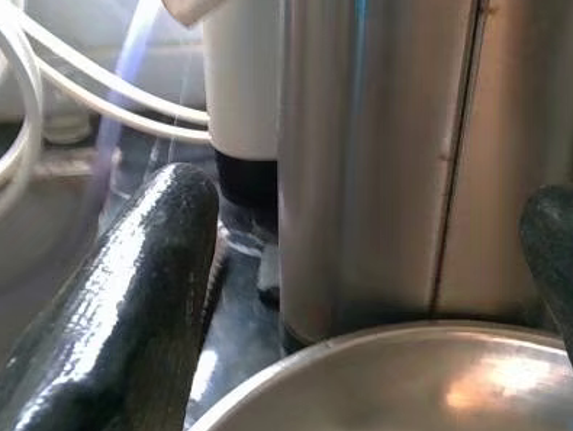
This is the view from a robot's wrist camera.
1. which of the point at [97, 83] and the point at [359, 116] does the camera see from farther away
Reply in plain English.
The point at [97, 83] is deeper.
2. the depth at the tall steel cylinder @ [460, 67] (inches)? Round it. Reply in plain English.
Around 6 inches.
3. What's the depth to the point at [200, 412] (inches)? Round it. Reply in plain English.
8 inches.
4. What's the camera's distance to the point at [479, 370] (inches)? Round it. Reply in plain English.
7 inches or so.
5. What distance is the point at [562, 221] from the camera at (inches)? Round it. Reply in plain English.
The camera is 3 inches from the point at [562, 221].
